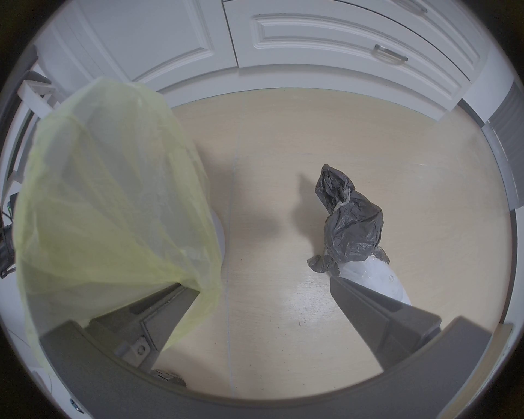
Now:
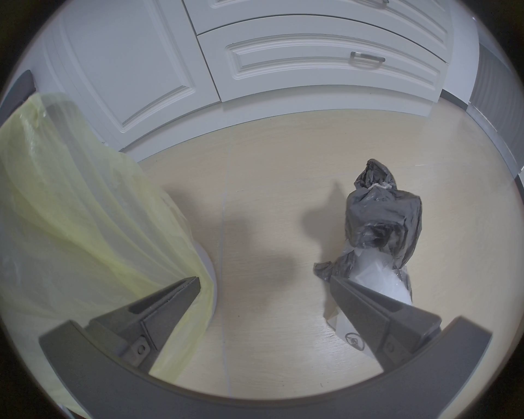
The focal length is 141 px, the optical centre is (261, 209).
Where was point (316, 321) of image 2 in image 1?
[300, 269]
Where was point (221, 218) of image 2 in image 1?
[231, 178]
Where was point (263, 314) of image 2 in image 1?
[260, 258]
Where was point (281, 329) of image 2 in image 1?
[273, 272]
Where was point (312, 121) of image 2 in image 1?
[324, 100]
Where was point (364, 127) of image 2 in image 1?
[372, 116]
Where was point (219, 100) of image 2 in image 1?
[236, 65]
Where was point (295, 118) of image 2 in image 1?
[308, 93]
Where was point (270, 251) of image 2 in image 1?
[271, 210]
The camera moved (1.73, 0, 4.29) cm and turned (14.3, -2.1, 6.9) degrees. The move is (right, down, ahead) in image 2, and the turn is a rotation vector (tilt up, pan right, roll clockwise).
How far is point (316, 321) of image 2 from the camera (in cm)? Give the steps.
Same point in image 1: (300, 269)
Lens distortion: too large to triangulate
Depth by eye: about 13.9 cm
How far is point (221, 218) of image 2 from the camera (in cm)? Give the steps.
Same point in image 1: (231, 178)
Lens distortion: small
Corrected for the turn = (231, 178) rotated by (-14.3, 2.1, -6.9) degrees = (236, 217)
Shift in x = 236 - 221 = 15 px
Pixels from centre = 236 - 261 = -25 px
Depth = (focal length * move right - pixels from centre * move ahead) / shift = (141 * 1.73 - (-25) * 4.29) / 15 = (243.93 - (-107.25)) / 15 = 351.18 / 15 = 23.4 cm
